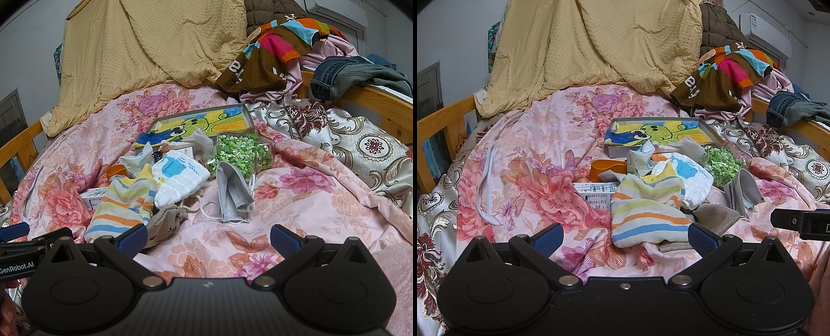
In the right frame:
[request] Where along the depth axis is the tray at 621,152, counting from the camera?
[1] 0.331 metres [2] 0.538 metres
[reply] 2
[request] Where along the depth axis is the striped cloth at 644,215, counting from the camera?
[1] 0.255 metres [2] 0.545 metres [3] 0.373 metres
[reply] 1
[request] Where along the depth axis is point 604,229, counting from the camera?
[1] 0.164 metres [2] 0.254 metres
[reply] 2
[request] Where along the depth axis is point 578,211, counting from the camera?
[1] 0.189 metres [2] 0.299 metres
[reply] 2
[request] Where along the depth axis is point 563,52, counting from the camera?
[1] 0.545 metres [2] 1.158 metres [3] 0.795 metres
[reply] 3
